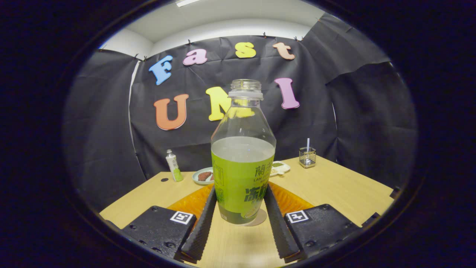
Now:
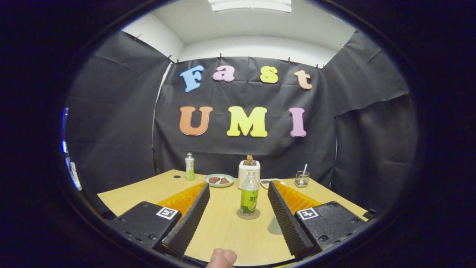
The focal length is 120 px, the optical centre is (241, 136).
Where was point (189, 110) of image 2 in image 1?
[164, 103]
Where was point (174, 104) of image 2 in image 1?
[148, 101]
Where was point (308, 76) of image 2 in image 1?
[288, 47]
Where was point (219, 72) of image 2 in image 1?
[190, 57]
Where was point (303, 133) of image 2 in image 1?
[296, 104]
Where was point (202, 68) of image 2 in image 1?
[171, 58]
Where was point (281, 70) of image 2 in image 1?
[258, 45]
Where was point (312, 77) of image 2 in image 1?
[293, 48]
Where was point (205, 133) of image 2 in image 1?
[185, 124]
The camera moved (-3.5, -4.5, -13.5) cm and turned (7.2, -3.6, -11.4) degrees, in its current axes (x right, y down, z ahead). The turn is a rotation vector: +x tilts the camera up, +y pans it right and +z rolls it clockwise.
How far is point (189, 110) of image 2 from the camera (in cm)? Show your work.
Match in image 1: (164, 103)
Lens distortion: too large to triangulate
Depth by eye ≈ 94.4 cm
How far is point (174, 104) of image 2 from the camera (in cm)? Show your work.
Match in image 1: (148, 101)
Lens distortion: too large to triangulate
Depth by eye ≈ 92.6 cm
